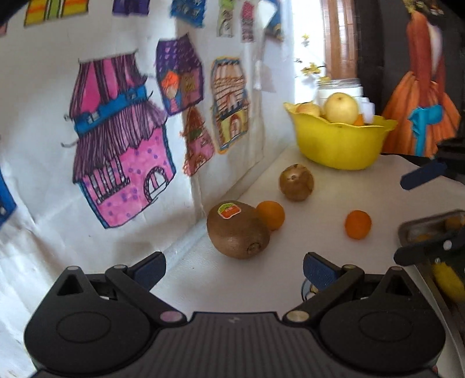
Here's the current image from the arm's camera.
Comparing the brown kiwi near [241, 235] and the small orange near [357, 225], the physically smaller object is the small orange.
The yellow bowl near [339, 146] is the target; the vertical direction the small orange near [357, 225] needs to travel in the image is up.
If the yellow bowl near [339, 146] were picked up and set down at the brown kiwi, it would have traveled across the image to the left.
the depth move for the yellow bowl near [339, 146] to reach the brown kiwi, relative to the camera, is closer
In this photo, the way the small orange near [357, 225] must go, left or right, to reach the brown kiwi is left.
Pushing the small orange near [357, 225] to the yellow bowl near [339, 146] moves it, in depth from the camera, farther
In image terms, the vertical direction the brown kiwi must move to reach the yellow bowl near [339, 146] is up.
